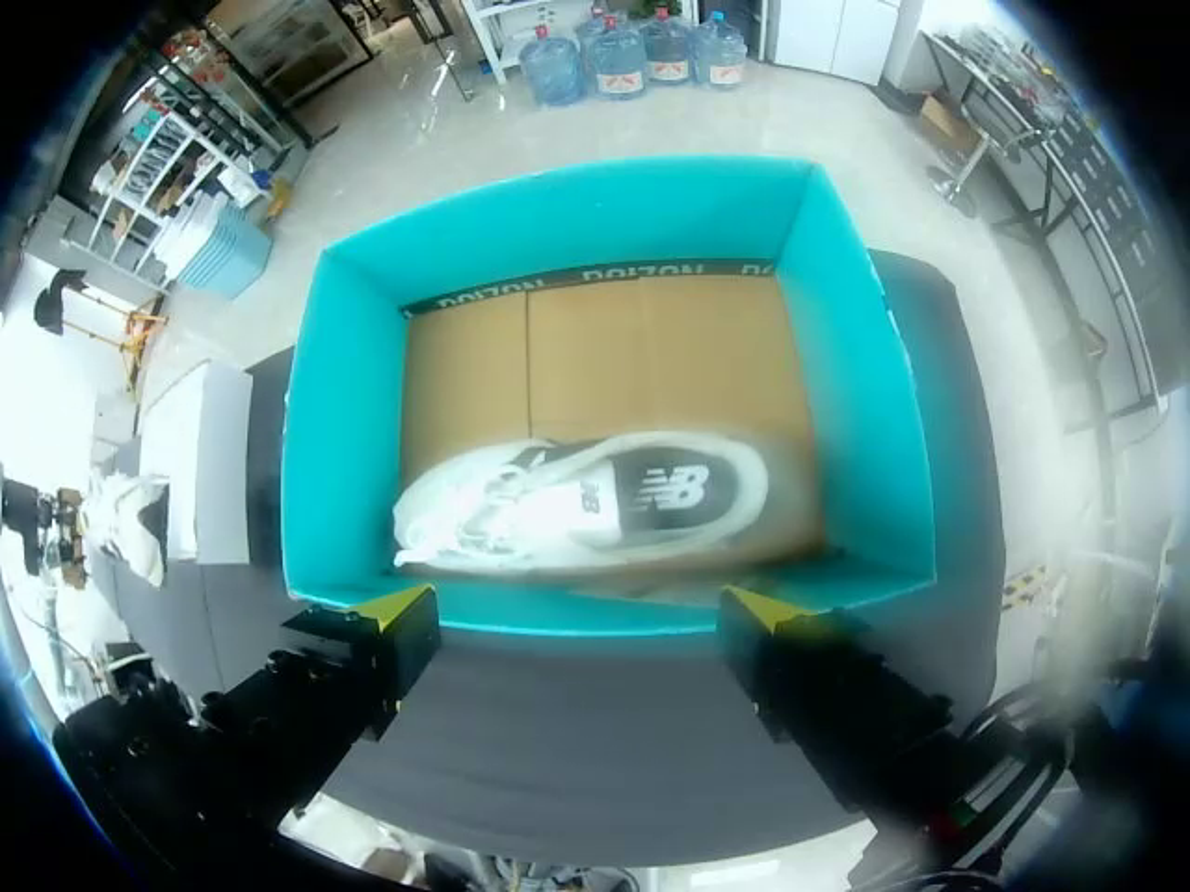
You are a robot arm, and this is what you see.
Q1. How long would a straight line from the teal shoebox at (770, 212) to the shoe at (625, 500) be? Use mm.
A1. Approx. 254 mm.

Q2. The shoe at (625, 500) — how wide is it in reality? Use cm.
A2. Approx. 7.7 cm.

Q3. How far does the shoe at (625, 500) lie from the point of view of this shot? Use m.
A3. Approx. 0.234 m.

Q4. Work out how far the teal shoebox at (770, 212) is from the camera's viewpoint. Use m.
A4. Approx. 0.247 m.

